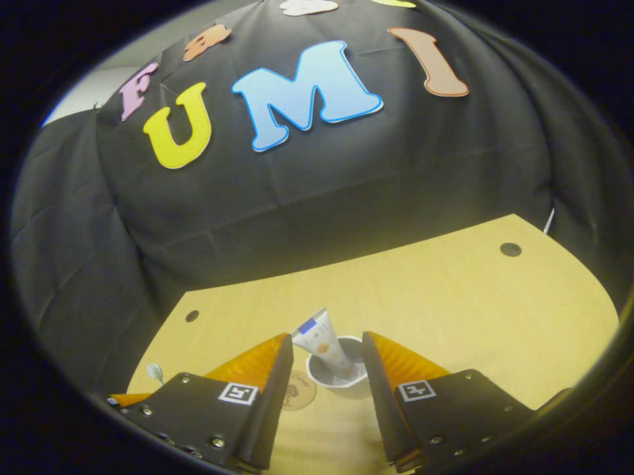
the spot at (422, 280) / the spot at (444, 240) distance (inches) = 6.4
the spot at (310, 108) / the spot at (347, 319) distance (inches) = 21.4
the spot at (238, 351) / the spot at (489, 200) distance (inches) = 30.3
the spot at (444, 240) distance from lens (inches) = 18.3
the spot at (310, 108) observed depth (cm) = 43.8
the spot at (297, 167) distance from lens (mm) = 518
